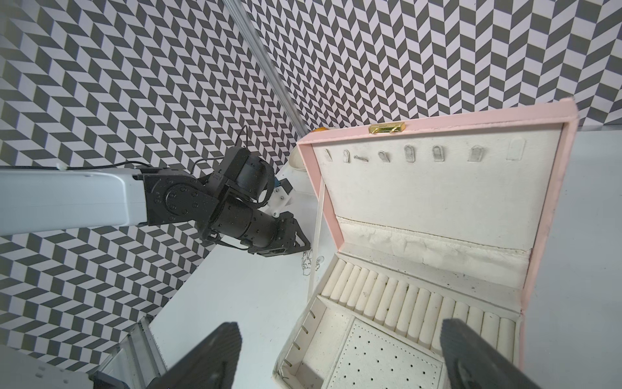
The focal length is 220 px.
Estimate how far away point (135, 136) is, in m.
0.520
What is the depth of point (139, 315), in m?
0.593
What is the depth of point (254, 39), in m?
0.657
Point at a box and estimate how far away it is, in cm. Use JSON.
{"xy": [441, 189], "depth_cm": 21.2}
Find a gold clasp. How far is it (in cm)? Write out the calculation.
Position in the image: (385, 127)
Edge pixels: (368, 129), (405, 126)
Span in pixels = √((405 − 368)² + (129 − 126)²) = 37 px
Actual span ≈ 3.2 cm
Distance from the camera = focal length × actual span / span in pixels = 220 × 3.2 / 37 = 19.0 cm
